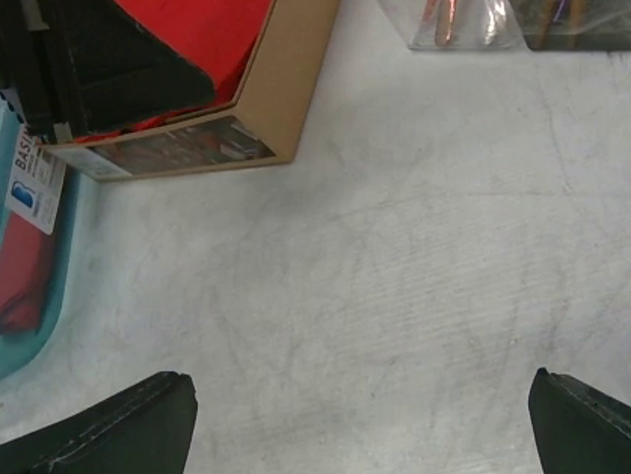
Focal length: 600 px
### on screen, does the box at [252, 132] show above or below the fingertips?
above

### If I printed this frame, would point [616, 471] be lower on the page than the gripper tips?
yes

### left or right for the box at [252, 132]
left

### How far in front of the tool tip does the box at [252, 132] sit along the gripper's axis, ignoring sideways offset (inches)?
9.1in

